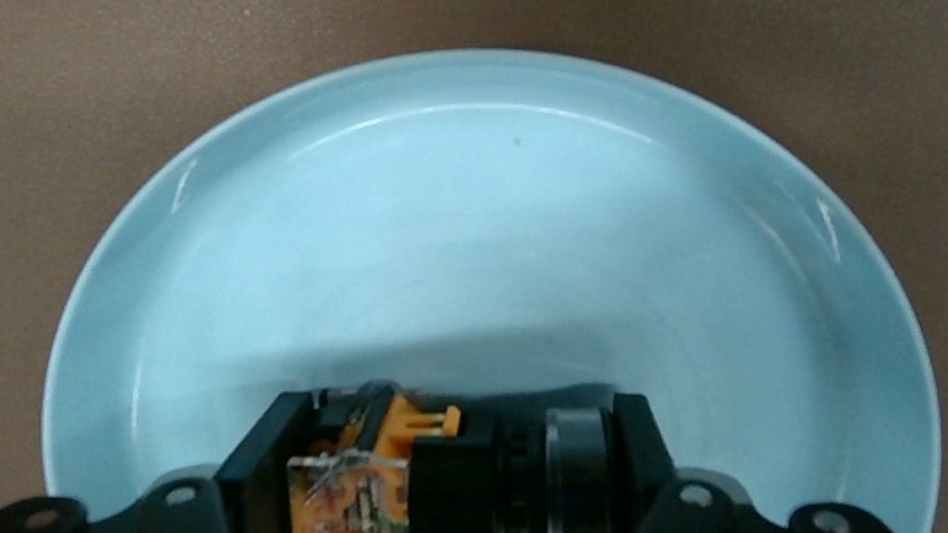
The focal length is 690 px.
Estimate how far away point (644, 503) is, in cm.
11.9
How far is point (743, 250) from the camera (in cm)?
14.2
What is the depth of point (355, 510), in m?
0.130
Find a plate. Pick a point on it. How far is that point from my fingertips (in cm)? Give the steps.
Where the fingertips would meet: pixel (460, 445), depth ≈ 16.4 cm
Plate: pixel (475, 222), depth ≈ 14.4 cm
Ahead = object depth − fingertip depth = 14.4 − 16.4 = -2.0 cm
Right of the fingertips ≈ 0.5 cm
Down from the fingertips ≈ -5.5 cm
Distance = √(ahead² + right² + down²) = √((-2.0)² + 0.5² + (-5.5)²) = 5.9 cm
